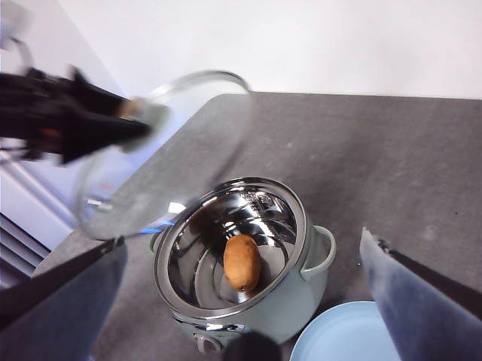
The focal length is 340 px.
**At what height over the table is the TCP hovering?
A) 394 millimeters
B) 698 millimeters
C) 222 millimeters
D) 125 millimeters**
A) 394 millimeters

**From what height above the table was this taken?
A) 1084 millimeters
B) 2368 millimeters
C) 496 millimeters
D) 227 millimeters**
C) 496 millimeters

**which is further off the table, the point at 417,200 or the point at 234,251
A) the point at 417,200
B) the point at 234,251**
B) the point at 234,251

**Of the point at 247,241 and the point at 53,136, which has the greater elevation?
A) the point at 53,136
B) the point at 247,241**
A) the point at 53,136

